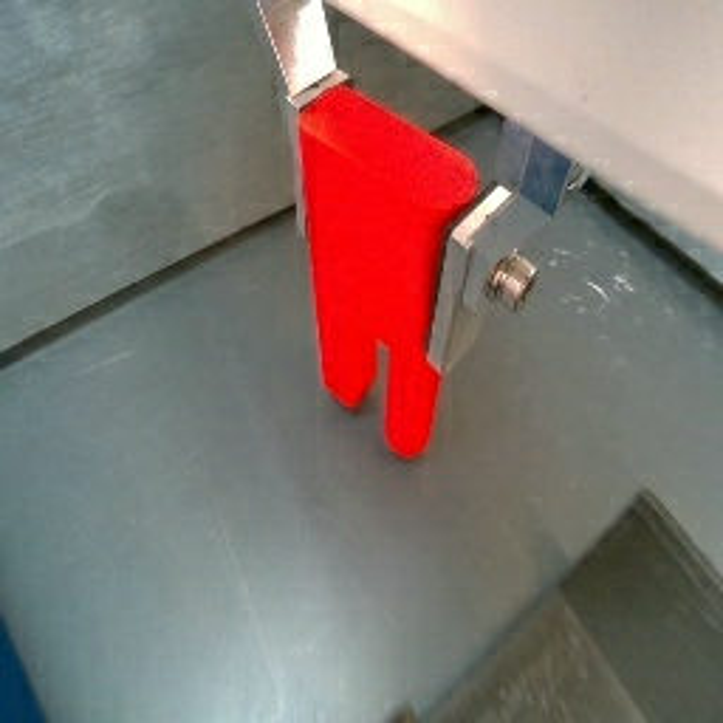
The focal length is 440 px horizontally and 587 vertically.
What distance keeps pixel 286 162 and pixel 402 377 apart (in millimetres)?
158

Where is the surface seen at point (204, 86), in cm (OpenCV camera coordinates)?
(-8.3, -11.7, 24.6)

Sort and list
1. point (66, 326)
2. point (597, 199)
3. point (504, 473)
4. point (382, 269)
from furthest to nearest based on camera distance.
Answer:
point (597, 199) → point (66, 326) → point (504, 473) → point (382, 269)

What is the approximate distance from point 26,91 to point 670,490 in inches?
13.00

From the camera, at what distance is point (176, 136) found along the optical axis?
0.244m

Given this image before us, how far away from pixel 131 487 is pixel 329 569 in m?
0.094

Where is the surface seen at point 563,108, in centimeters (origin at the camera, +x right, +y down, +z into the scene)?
(3.1, -2.9, 6.6)

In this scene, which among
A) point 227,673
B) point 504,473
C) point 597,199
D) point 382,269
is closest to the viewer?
point 382,269

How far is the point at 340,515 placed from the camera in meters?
0.185

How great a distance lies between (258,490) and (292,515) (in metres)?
0.018

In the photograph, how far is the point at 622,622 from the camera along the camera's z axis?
14.6 cm

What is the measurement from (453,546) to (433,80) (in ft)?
0.737

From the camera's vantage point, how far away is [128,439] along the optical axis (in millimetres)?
208

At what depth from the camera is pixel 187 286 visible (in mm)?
252

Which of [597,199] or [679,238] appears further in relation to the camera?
[597,199]

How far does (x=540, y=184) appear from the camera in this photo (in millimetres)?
93

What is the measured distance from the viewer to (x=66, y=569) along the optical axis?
18.1 centimetres

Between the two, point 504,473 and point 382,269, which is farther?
point 504,473

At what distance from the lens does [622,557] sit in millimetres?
147

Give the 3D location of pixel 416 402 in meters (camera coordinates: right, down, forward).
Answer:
(0.023, 0.010, 0.158)

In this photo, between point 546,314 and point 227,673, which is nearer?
point 227,673

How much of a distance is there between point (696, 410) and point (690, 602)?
92 millimetres

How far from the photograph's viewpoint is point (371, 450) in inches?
7.82
